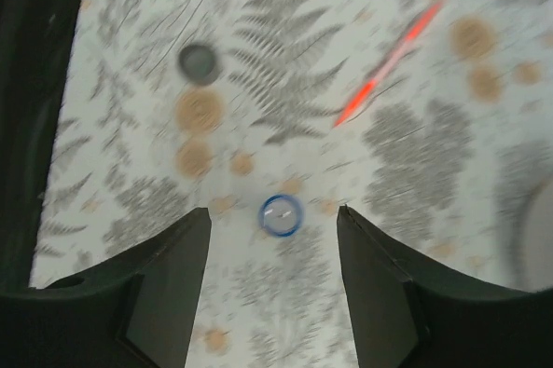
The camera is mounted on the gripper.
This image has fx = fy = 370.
For alignment with the orange-pink pen at pixel [405, 44], is a rightward move of the end effector required?
Answer: Yep.
I need the approach-axis distance from the fingertips to the orange-pink pen at pixel [405, 44]. (in m) Answer in a sentence.
Answer: The approach-axis offset between the TCP and the orange-pink pen at pixel [405, 44] is 0.191 m.
